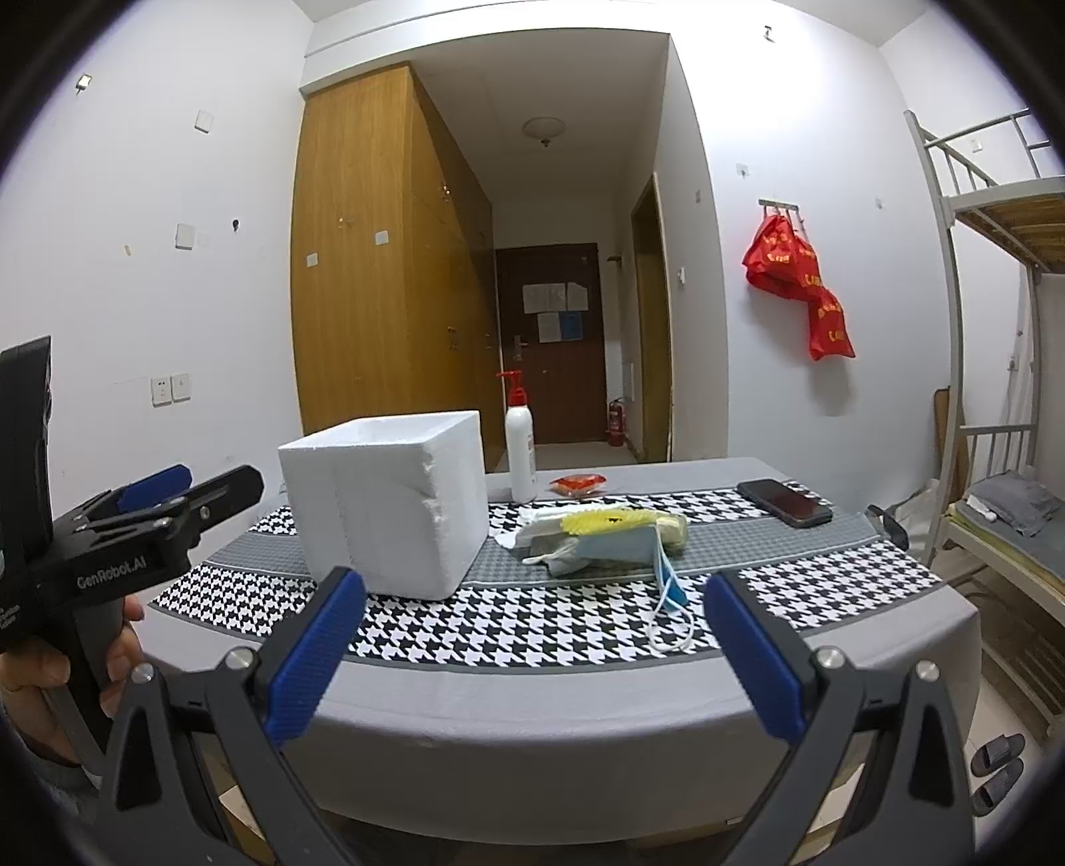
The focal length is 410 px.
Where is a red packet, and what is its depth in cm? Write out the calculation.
Position in the image: (578, 483)
Edges: (549, 487), (603, 485)
Size in the image = √((603 − 549)² + (487 − 485)²) = 54 px
Real size ≈ 9.0 cm
Depth = focal length × real size ÷ size in the image = 410 × 9.0 ÷ 54 = 68.3 cm
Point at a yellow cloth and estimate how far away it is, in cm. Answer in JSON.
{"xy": [600, 520], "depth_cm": 37.8}
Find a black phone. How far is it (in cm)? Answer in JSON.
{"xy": [786, 501], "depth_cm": 50.2}
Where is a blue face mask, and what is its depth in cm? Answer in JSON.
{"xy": [669, 577], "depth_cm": 33.5}
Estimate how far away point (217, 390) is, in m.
1.134
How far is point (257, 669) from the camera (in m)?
0.061
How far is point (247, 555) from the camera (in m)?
0.468
